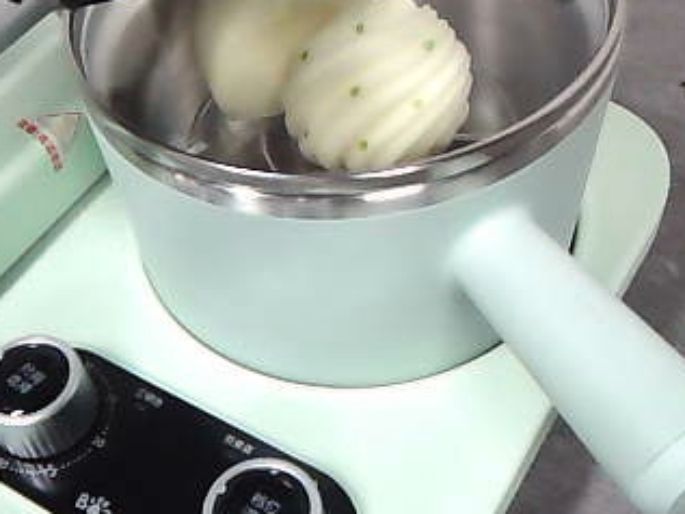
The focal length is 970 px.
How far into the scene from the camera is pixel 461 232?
0.836 feet

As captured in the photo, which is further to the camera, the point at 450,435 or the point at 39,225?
the point at 39,225

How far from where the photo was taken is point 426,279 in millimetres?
265

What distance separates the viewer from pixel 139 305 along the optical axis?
1.073ft

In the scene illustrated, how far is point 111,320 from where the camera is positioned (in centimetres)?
32.3

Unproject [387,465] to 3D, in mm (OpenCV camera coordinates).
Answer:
(13, 62, 285)

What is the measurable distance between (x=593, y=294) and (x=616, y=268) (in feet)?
0.301

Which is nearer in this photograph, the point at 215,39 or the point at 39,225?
the point at 215,39

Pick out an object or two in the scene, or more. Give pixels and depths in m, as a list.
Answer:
- steamer (329, 268): 0.259 m
- smooth bun (247, 33): 0.310 m

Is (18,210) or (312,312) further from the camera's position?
(18,210)

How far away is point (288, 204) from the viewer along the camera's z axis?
0.799 feet

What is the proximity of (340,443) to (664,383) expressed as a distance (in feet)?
0.338

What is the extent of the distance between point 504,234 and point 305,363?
77 mm

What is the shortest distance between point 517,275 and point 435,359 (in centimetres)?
5.7

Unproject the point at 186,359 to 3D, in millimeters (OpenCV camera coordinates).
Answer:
(-51, 33, 312)

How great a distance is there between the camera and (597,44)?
278 millimetres

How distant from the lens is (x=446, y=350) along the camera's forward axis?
0.974ft

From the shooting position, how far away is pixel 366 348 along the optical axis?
0.288m
